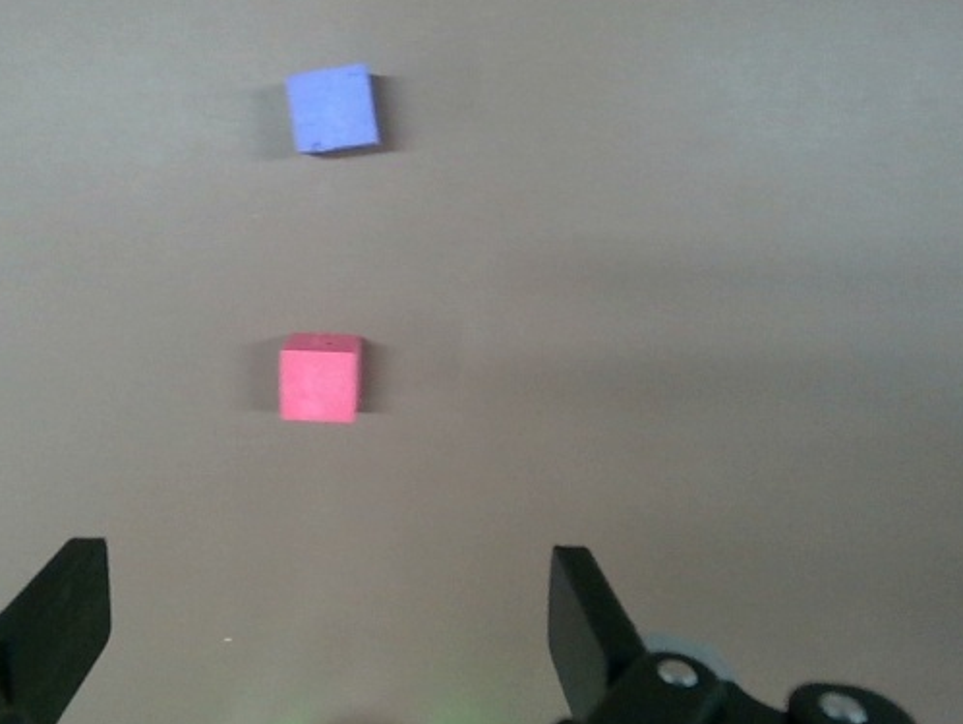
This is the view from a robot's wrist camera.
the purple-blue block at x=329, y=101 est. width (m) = 0.062
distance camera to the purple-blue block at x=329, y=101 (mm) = 566
